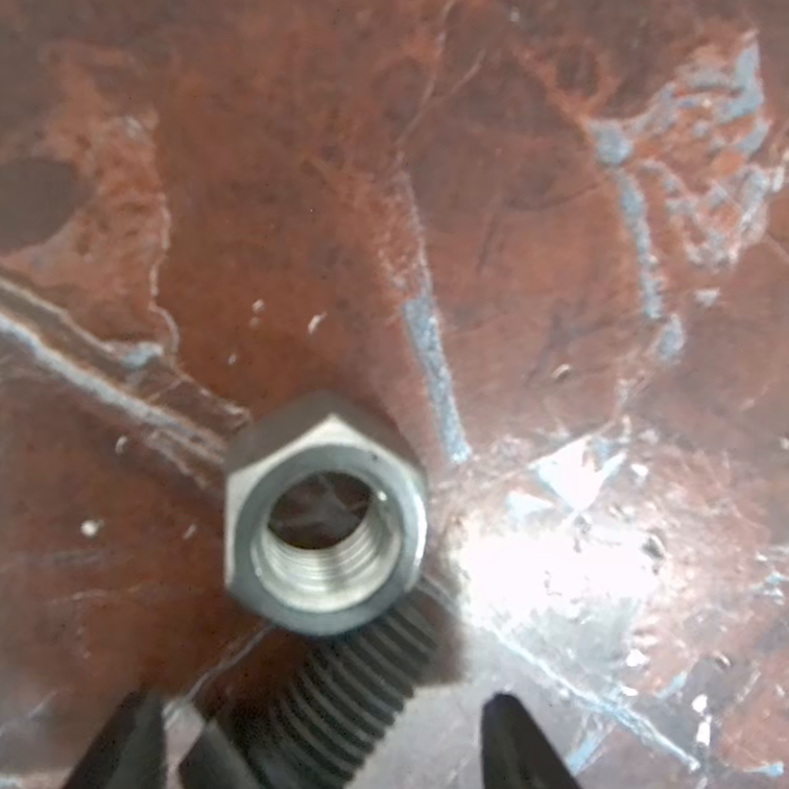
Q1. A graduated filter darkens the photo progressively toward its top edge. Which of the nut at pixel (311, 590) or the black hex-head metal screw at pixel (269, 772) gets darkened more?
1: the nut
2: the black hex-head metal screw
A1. 1

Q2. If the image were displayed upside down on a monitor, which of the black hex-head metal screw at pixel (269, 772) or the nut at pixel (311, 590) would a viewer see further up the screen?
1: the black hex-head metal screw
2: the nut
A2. 1

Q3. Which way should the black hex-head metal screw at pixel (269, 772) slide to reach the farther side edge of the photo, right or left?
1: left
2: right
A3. 2

